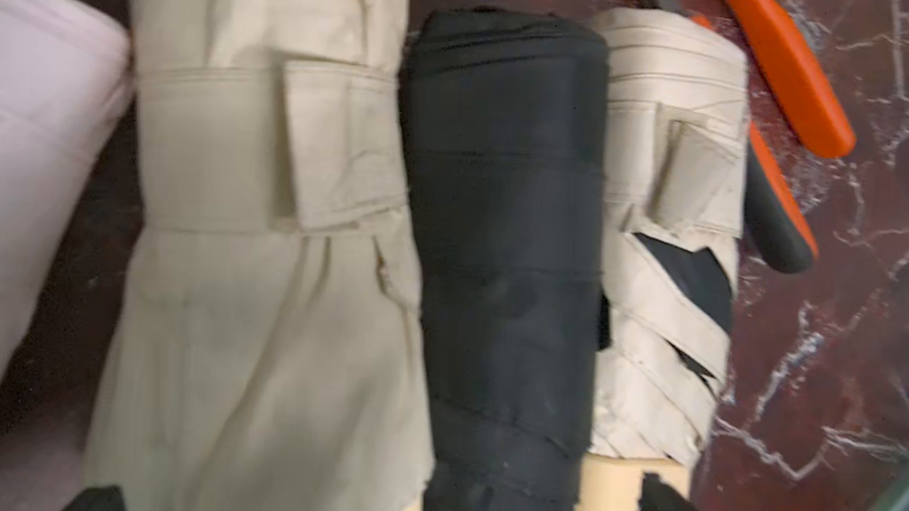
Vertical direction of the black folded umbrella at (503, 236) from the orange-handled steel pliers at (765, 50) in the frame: down
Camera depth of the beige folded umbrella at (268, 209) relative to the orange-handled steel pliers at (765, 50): closer.
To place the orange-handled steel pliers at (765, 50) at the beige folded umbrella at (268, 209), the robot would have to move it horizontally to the left in the image.
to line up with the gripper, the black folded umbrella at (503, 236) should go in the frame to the left.
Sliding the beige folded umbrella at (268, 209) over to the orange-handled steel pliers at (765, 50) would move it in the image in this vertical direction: up.
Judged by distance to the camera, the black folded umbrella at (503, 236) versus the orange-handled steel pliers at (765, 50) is closer.
